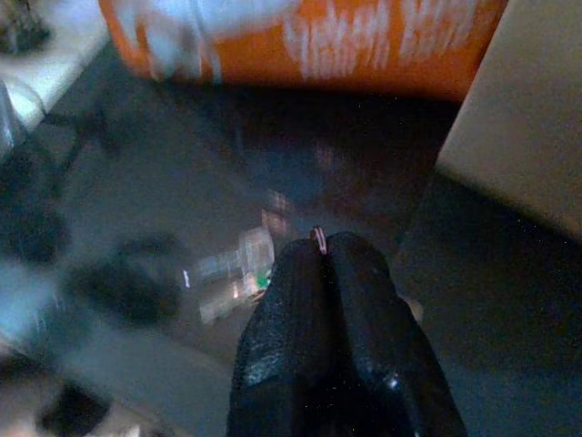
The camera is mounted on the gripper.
> Let me know the depth of the point at (174, 332). [millimeters] Digits only.
210
> Distance from the point at (84, 158) to the point at (92, 248)? [millimeters] Digits only.
81
> Tell me how far into the scene the point at (336, 274) sits, measured from the camera. [millimeters] Digits only.
78
> the depth at the point at (92, 248)? [millimeters] Digits only.
242
> Which one's nearer, the point at (330, 293) or the point at (84, 158)?
point at (330, 293)
> Range to the point at (108, 277)? [millimeters] Digits only.
232
> the depth at the point at (199, 260)? [millimeters] Digits only.
226
> What distance separates the point at (199, 260) from the point at (330, 293)? [millimeters] Digits only.
165
